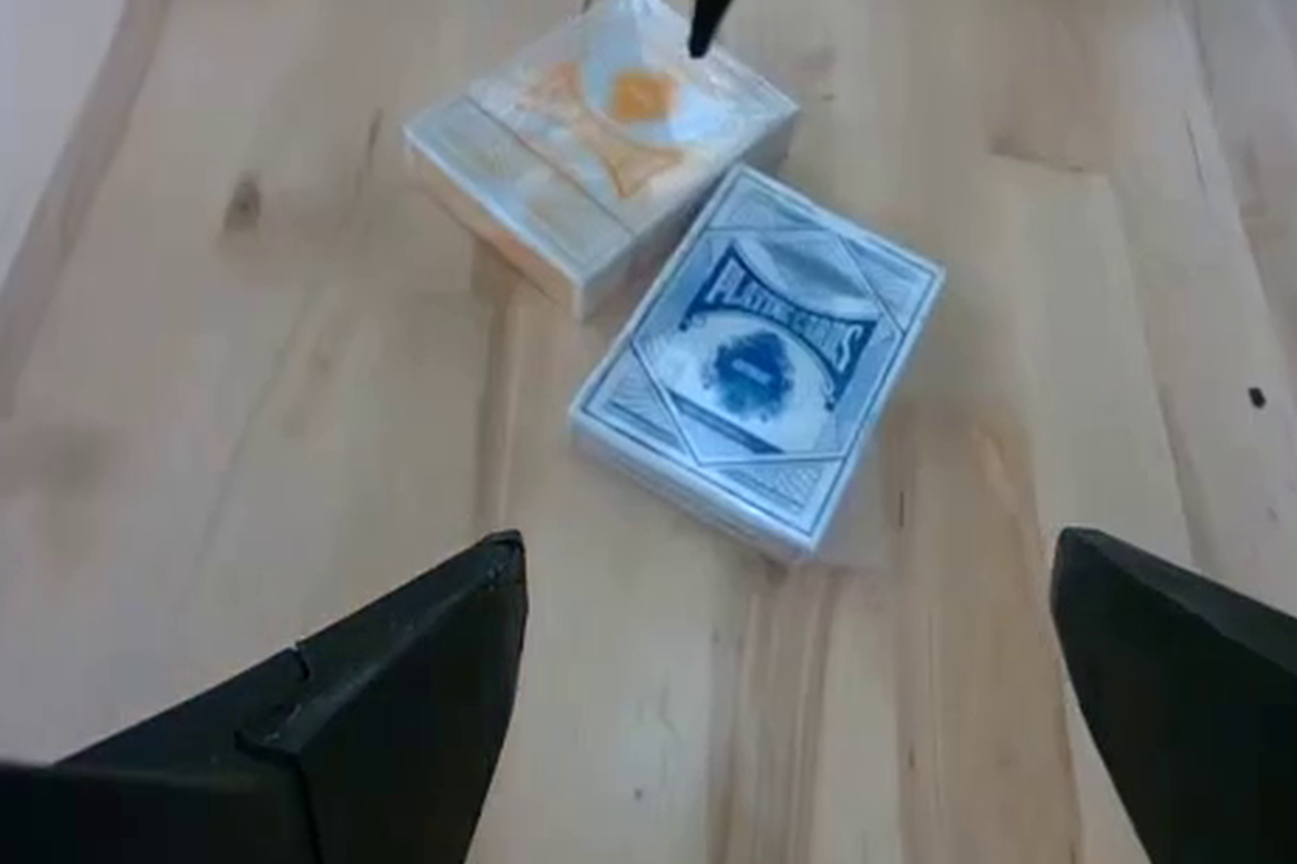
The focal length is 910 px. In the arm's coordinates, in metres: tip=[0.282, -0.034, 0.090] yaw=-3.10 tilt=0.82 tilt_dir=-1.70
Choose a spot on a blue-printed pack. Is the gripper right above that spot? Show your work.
Blue-printed pack: pixel (741, 384)
Spot straight below the gripper: (676, 702)
Offset right in the picture ≈ 0.012 m
Offset up in the picture ≈ 0.072 m
Picture right, in the arm's axes = (cos(yaw), sin(yaw)) = (cos(-3.10), sin(-3.10)) = (-0.999, -0.042)
Picture up, in the arm's axes = (-sin(yaw), cos(yaw)) = (0.042, -0.999)
Move = offset right × picture right + offset up × picture up = 0.012 × (-0.999, -0.042) + 0.072 × (0.042, -0.999) = (-0.009, -0.072) m
Goal = tip + move = (0.282, -0.034) + (-0.009, -0.072) = (0.273, -0.106) m
Distance to move = √((-0.009)² + (-0.072)²) = 0.073 m
Lined up (within 0.02 m)? 0.073 ≥ 0.02, so no
